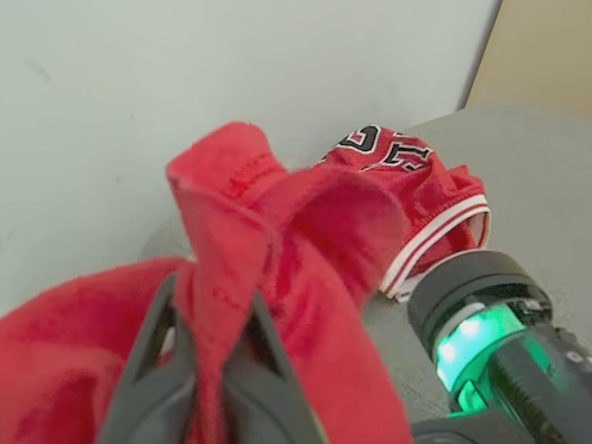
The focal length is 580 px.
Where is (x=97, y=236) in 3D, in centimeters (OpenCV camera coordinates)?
(-30.9, 2.2, 87.1)

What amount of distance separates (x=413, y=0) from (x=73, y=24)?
0.865 meters

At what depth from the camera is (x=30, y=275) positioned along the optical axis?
31.21 inches

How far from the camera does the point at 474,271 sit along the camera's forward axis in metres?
0.220

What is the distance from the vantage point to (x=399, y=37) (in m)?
1.363

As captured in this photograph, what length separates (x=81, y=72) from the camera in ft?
2.391

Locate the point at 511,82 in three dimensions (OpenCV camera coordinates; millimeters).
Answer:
(557, -364, 1651)

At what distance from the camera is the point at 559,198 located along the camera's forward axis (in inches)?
30.70

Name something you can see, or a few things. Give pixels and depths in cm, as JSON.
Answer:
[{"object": "red jersey", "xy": [425, 182], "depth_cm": 54.1}]

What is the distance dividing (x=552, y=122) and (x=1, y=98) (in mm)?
888

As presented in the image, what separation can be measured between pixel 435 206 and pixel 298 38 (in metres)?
0.635

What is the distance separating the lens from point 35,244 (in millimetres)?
778

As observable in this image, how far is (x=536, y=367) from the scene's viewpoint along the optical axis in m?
0.178

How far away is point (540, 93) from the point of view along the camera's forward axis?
162.3 centimetres
